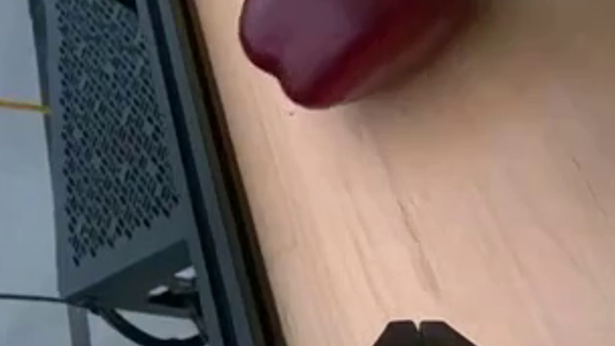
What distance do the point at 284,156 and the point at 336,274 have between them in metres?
0.058

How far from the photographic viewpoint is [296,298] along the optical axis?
0.247m

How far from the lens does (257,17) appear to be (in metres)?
0.233

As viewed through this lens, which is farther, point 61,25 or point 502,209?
point 61,25

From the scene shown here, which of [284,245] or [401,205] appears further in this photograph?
[284,245]

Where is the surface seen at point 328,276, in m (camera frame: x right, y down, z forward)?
(0.008, 0.039, 0.242)

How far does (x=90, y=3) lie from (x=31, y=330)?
1139 mm

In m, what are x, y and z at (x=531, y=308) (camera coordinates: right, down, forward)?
(0.069, 0.042, 0.194)

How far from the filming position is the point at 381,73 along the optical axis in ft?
0.742

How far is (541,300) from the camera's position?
0.633ft

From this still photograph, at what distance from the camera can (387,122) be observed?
0.248 meters

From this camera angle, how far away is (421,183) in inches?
9.08

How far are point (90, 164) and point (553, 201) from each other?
2.341 feet

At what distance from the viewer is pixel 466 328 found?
0.204 meters

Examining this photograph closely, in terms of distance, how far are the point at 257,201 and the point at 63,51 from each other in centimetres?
74.4

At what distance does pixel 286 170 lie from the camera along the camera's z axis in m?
0.269

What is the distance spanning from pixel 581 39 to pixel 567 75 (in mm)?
13

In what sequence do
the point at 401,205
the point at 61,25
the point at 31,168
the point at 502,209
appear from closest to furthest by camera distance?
the point at 502,209, the point at 401,205, the point at 61,25, the point at 31,168

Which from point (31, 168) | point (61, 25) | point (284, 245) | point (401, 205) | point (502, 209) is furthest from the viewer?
point (31, 168)

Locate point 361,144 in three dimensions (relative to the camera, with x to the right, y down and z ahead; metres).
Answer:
(0.021, -0.010, 0.252)

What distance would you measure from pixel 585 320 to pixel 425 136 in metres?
0.086

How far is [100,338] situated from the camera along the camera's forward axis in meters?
1.587

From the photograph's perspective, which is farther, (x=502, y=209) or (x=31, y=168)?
(x=31, y=168)
